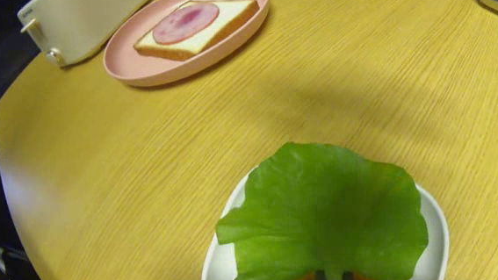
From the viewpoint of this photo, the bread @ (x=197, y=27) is 28.1 cm away.
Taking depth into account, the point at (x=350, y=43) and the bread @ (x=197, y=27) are 15.9 cm apart.
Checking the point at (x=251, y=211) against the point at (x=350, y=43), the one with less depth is the point at (x=251, y=211).
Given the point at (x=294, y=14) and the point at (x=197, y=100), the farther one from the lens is the point at (x=294, y=14).
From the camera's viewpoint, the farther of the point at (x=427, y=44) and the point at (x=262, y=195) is the point at (x=427, y=44).
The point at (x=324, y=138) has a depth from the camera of 20.2 cm.
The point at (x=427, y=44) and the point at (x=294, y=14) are 15.9 cm apart.
